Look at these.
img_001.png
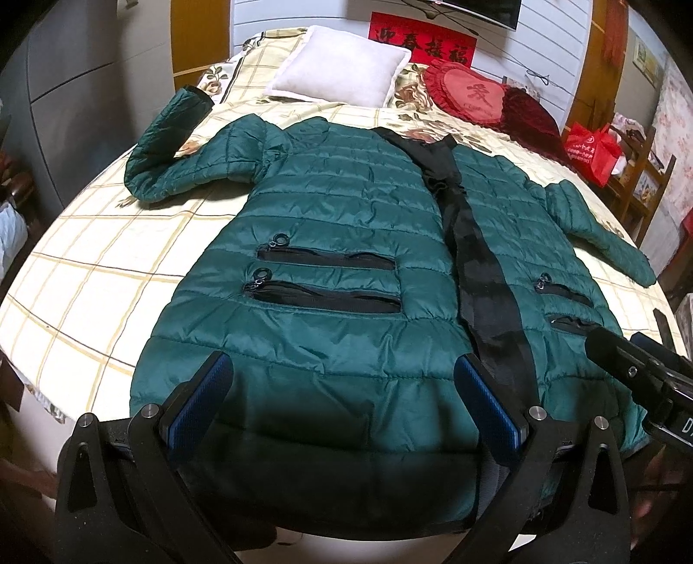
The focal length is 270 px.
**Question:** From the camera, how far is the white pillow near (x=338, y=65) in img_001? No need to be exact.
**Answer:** 0.64 metres.

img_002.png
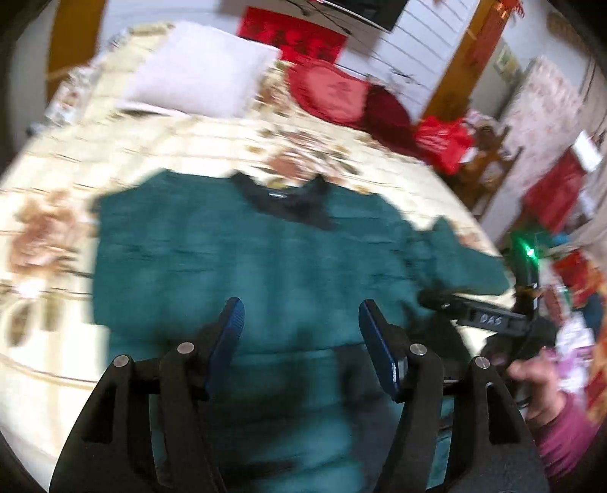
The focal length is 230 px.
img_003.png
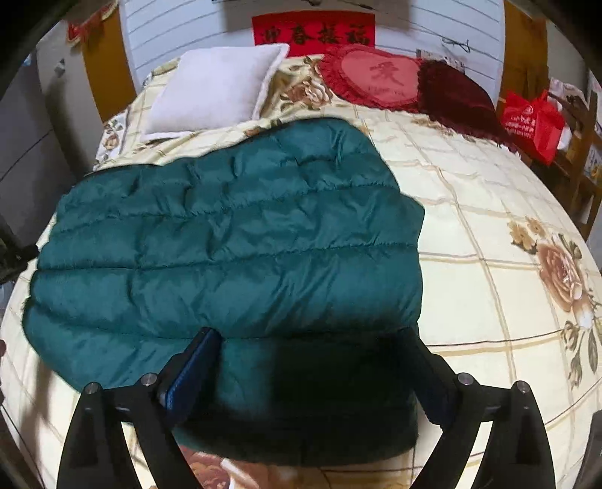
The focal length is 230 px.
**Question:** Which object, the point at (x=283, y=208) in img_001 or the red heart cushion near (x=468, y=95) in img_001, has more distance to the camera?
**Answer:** The red heart cushion near (x=468, y=95) in img_001.

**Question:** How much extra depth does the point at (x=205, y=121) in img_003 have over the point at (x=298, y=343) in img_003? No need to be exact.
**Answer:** 0.41 metres.

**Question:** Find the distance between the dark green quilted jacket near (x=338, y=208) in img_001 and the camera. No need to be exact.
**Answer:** 0.26 metres.

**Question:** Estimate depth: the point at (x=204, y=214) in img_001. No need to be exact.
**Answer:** 0.29 metres.

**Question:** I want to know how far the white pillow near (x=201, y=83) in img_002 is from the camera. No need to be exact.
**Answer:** 0.49 metres.

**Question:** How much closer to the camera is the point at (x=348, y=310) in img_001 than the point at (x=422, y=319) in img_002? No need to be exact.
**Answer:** 0.11 metres.

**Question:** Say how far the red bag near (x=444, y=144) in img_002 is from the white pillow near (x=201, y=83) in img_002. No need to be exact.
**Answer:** 1.25 metres.

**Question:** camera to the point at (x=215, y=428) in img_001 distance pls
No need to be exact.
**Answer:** 0.12 metres.

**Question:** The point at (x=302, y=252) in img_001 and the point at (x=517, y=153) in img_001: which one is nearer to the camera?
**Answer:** The point at (x=302, y=252) in img_001.

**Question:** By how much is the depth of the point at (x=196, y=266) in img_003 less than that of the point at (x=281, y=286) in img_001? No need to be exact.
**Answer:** 0.07 metres.

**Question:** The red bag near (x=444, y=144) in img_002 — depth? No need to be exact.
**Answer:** 1.06 metres.

